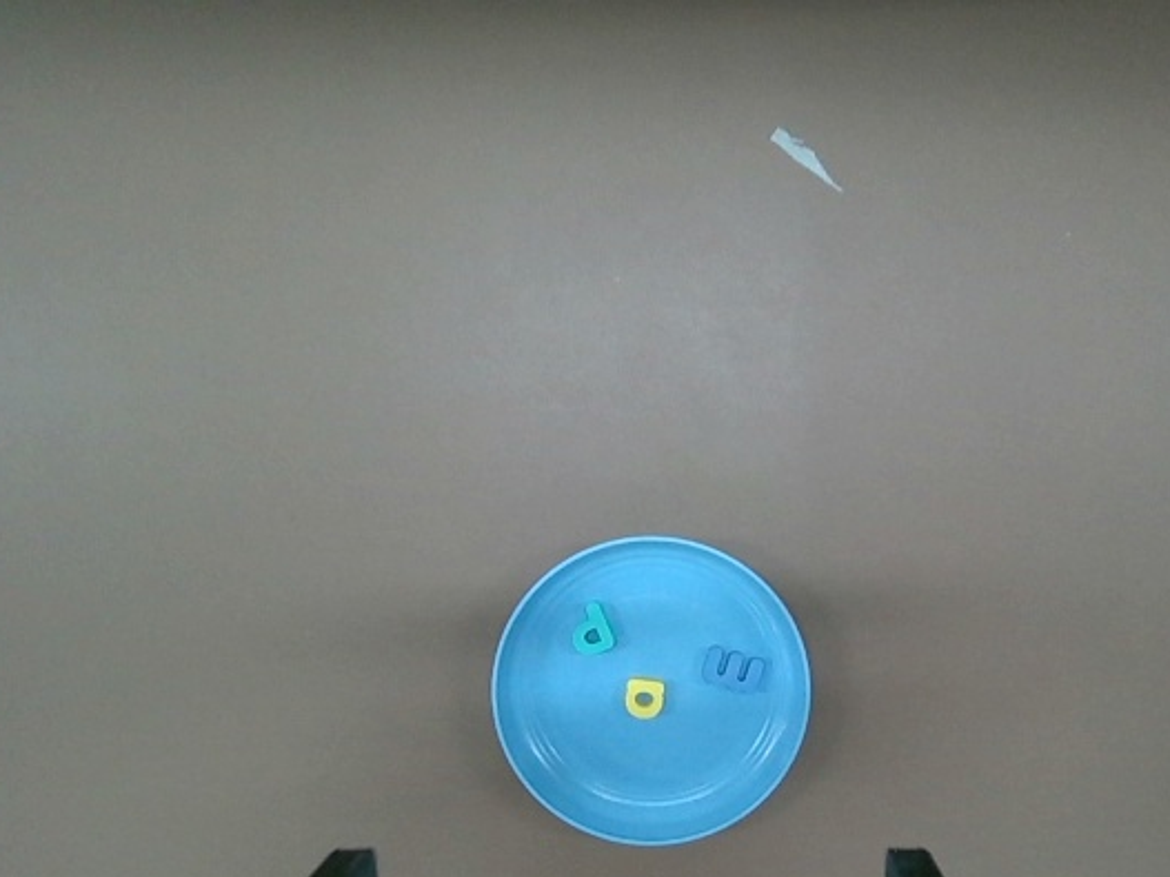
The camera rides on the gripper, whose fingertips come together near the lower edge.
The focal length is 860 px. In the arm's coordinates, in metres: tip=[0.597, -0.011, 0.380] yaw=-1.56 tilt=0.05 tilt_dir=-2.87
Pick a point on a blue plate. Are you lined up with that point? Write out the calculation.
Blue plate: at (649, 664)
Spot straight below the gripper: (663, 558)
Gap right in the picture ≈ -0.011 m
Gap up in the picture ≈ -0.069 m
Picture right, in the arm's axes = (cos(yaw), sin(yaw)) = (cos(-1.56), sin(-1.56)) = (0.011, -1.000)
Picture up, in the arm's axes = (-sin(yaw), cos(yaw)) = (1.000, 0.011)
Move = gap right × picture right + gap up × picture up = -0.011 × (0.011, -1.000) + (-0.069) × (1.000, 0.011) = (-0.069, 0.010) m
Target = tip + move = (0.597, -0.011) + (-0.069, 0.010) = (0.528, -0.001) m
Distance to move = √((-0.069)² + 0.010²) = 0.070 m
Lined up (within 0.02 m)? 0.070 ≥ 0.02, so no
